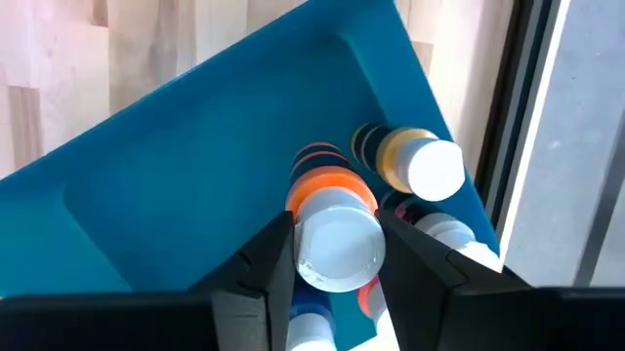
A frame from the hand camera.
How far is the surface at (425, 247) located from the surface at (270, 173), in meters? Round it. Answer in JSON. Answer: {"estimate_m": 0.17}
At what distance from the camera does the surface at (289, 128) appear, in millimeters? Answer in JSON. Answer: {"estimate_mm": 229}
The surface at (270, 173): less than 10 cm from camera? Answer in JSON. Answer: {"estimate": false}
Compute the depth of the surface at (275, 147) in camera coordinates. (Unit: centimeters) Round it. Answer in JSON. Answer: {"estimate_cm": 23}
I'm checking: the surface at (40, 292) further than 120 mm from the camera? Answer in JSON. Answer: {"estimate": true}
